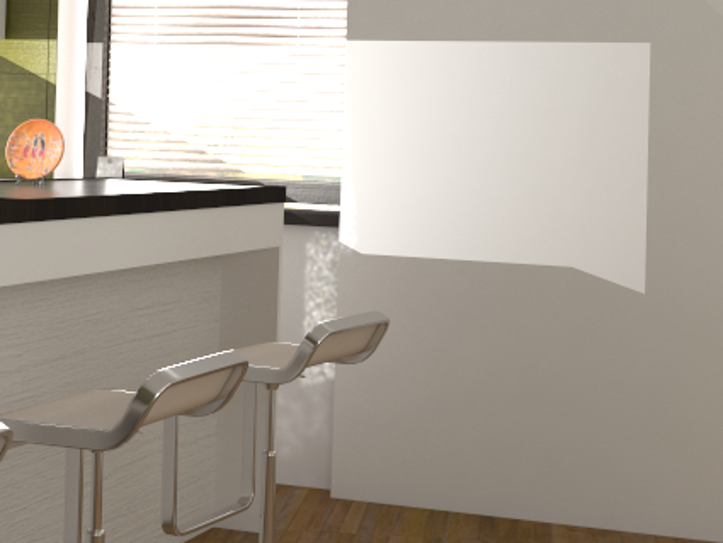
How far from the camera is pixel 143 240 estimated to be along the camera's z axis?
4083mm

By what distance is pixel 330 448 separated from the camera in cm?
561

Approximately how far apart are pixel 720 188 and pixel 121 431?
8.77 ft

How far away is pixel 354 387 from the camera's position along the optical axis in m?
5.44

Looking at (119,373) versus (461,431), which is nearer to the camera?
(119,373)

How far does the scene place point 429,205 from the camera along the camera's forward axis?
5.29 m

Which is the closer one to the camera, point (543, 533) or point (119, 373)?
point (119, 373)

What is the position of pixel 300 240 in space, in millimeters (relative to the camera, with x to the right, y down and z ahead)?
(-224, -115, 5599)

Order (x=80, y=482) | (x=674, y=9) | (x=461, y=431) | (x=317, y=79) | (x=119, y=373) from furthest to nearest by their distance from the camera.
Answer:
(x=317, y=79) → (x=461, y=431) → (x=674, y=9) → (x=119, y=373) → (x=80, y=482)

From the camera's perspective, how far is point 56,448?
4.14m

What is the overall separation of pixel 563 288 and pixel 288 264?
3.54ft

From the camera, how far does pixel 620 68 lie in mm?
5009

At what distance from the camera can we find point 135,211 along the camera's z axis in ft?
13.2

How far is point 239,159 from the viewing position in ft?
19.3

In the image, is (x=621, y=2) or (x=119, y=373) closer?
(x=119, y=373)

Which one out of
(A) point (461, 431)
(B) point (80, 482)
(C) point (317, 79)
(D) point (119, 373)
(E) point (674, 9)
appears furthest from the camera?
(C) point (317, 79)

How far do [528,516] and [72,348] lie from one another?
6.05ft

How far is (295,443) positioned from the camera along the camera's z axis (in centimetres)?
567

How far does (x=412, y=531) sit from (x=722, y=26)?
6.43 feet

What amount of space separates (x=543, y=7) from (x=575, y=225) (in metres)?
0.75

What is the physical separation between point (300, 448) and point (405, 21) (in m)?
1.62

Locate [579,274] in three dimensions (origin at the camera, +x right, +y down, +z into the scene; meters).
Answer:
(0.74, 0.01, 5.11)

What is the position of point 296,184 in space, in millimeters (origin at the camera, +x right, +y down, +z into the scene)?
(-244, -332, 5755)
